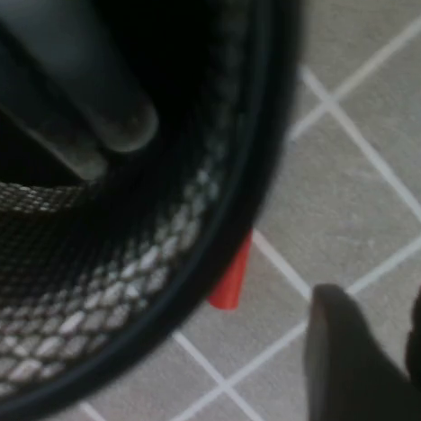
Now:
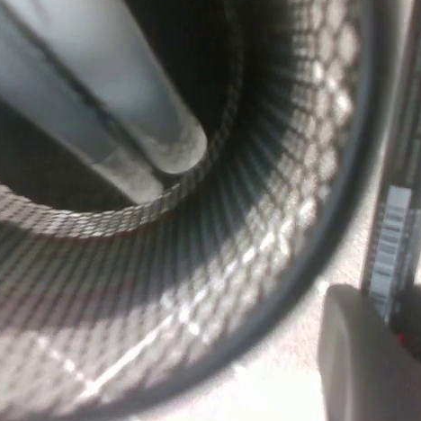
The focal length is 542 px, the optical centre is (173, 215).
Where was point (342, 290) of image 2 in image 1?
on the gripper
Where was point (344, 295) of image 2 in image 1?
on the gripper
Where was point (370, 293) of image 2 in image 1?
on the gripper
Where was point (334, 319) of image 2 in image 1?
on the gripper
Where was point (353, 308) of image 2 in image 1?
on the gripper
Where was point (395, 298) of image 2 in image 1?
on the gripper
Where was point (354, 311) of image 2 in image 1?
on the gripper
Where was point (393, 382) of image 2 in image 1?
on the gripper
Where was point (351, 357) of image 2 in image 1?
on the gripper
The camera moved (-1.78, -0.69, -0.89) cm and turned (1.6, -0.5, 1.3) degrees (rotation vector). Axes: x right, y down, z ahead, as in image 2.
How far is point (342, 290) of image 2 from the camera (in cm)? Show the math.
Match in image 1: it moves with the camera, so can't triangulate
Depth by eye ≈ 10.6 cm
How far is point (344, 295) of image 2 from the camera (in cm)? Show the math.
Match in image 1: it moves with the camera, so can't triangulate
Depth by eye ≈ 10.3 cm
